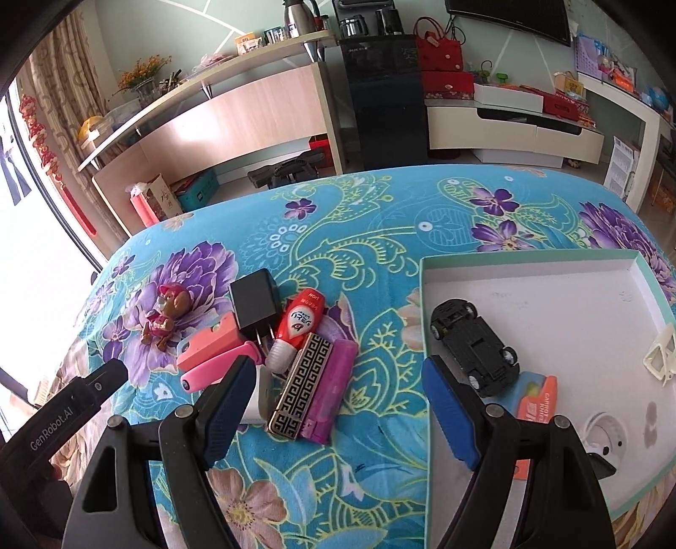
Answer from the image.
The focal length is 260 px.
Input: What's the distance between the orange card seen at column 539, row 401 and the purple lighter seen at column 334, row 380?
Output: Close to 14.1 centimetres.
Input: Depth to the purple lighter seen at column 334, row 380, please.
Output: The camera is 17.4 centimetres from the purple lighter seen at column 334, row 380.
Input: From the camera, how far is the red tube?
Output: I'd estimate 20.1 centimetres.
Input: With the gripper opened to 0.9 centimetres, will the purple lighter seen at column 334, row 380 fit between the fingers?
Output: No.
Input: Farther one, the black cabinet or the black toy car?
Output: It would be the black cabinet.
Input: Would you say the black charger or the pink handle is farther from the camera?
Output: The black charger lies farther out.
